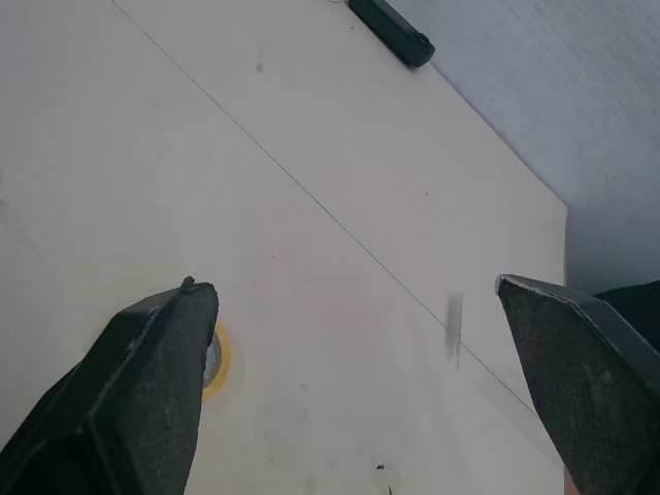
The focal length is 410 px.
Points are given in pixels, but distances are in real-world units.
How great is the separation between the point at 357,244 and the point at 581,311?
0.21m

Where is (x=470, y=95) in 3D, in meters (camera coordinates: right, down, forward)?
(0.209, -0.223, 0.584)

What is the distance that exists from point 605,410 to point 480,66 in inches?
23.33

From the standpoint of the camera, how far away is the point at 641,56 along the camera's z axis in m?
0.48

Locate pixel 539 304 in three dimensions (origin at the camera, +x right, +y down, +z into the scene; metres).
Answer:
(0.044, 0.012, 0.082)

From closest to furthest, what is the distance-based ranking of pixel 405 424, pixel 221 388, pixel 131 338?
pixel 131 338 < pixel 221 388 < pixel 405 424

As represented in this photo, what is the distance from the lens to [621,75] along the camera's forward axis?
0.50 m

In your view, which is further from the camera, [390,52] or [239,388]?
[390,52]

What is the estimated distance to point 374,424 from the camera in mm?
208

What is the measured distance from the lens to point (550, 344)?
78 mm

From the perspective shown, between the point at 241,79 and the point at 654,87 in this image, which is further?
the point at 654,87

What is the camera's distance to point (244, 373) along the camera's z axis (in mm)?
182

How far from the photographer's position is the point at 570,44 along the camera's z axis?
0.50 metres

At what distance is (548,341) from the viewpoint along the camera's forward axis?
0.08m

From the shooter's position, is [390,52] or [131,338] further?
[390,52]

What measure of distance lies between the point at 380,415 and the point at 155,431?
171 mm

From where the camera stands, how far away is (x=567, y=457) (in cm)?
7.2

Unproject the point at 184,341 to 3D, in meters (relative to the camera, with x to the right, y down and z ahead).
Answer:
(-0.027, 0.018, 0.077)

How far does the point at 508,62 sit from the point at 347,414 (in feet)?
1.74

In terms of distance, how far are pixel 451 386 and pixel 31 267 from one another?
232mm

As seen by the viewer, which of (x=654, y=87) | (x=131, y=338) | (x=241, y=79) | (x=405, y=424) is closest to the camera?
(x=131, y=338)

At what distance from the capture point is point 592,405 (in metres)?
0.07

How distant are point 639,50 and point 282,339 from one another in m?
0.56
